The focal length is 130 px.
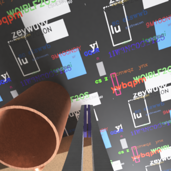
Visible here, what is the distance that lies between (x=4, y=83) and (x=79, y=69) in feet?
0.449

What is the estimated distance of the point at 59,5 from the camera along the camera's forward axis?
0.207 meters

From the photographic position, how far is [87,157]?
0.232m

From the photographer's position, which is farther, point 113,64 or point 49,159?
point 113,64

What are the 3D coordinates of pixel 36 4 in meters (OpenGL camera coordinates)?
(-0.076, 0.125, -0.208)

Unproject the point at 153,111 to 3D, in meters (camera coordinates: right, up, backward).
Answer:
(0.132, -0.050, -0.253)

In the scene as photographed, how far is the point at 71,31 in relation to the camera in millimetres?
217

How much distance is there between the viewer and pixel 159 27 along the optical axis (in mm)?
212

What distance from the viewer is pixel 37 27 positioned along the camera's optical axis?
217 millimetres

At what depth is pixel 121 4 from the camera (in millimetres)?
205

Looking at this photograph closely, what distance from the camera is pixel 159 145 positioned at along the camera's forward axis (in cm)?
27.4

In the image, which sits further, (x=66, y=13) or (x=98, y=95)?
(x=98, y=95)

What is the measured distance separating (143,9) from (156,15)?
0.078 ft

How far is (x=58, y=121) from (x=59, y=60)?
0.112 meters

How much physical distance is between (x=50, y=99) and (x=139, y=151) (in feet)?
0.740

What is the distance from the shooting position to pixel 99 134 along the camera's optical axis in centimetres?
7.7

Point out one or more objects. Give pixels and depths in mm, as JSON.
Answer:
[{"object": "mug", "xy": [28, 129], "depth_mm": 224}]

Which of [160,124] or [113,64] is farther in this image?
[160,124]
